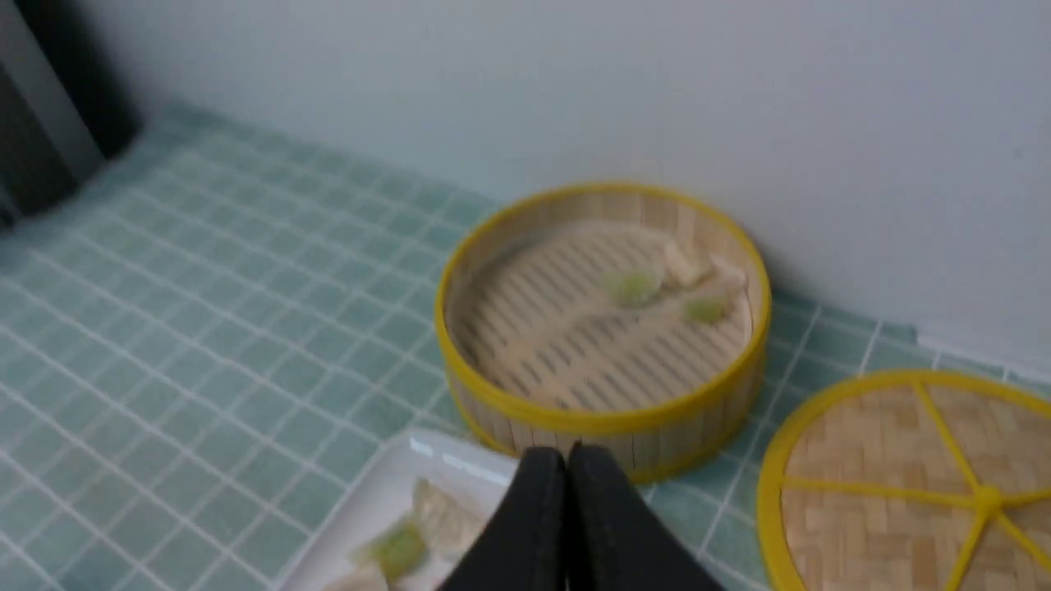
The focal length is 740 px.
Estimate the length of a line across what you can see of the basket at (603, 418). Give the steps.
Actual size ≈ 24.4 cm
Opposite edges: (437, 289), (764, 361)
Apparent size = √((764 - 437)² + (361 - 289)²) = 335 px
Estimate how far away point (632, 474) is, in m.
0.516
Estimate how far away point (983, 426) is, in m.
0.517
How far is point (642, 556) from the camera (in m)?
0.075
